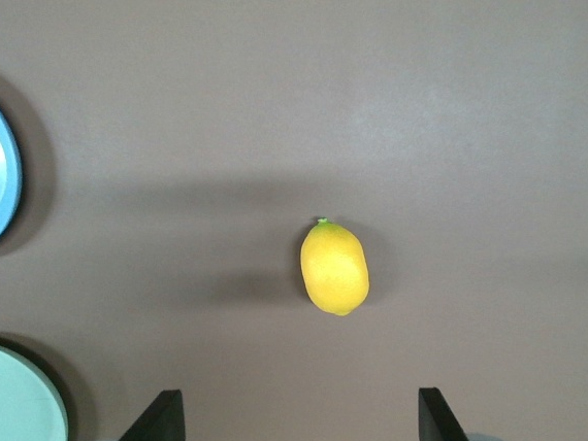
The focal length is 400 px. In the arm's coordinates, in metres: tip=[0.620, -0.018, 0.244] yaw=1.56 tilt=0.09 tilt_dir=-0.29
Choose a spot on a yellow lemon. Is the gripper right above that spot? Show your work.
Yellow lemon: pixel (333, 269)
Where the gripper would land: (319, 273)
Error right in the image ≈ 0.013 m
Error up in the image ≈ 0.004 m
Image right, in the arm's axes = (cos(yaw), sin(yaw)) = (cos(1.56), sin(1.56)) = (0.011, 1.000)
Image up, in the arm's axes = (-sin(yaw), cos(yaw)) = (-1.000, 0.011)
Move = error right × image right + error up × image up = 0.013 × (0.011, 1.000) + 0.004 × (-1.000, 0.011) = (-0.004, 0.013) m
New position = tip + move = (0.620, -0.018) + (-0.004, 0.013) = (0.616, -0.005) m
Distance to move = √((-0.004)² + 0.013²) = 0.014 m
Lined up (within 0.02 m)? 0.014 < 0.02, so yes
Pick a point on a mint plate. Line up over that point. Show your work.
Mint plate: pixel (26, 422)
Where the gripper would land: (319, 273)
Error right in the image ≈ -0.329 m
Error up in the image ≈ -0.184 m
Image right, in the arm's axes = (cos(yaw), sin(yaw)) = (cos(1.56), sin(1.56)) = (0.011, 1.000)
Image up, in the arm's axes = (-sin(yaw), cos(yaw)) = (-1.000, 0.011)
Move = error right × image right + error up × image up = -0.329 × (0.011, 1.000) + (-0.184) × (-1.000, 0.011) = (0.180, -0.331) m
New position = tip + move = (0.620, -0.018) + (0.180, -0.331) = (0.800, -0.349) m
Distance to move = √(0.180² + (-0.331)²) = 0.377 m
Lined up before the move (within 0.02 m)? 0.377 ≥ 0.02, so no
